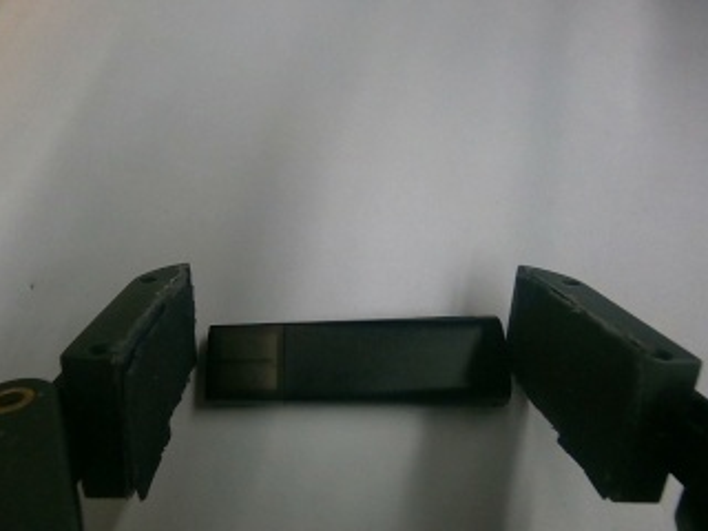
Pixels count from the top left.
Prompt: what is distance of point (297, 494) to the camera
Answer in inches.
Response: It's 3.7 inches away.

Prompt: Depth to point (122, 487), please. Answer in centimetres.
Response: Point (122, 487) sits about 6.2 centimetres away.

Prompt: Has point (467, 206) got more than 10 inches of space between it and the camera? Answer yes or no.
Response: no

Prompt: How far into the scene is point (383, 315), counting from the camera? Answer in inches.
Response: Estimated at 4.3 inches.

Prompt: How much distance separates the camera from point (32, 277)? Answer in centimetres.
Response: Its depth is about 10.6 centimetres.

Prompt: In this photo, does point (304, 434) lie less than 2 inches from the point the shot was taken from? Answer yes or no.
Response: no

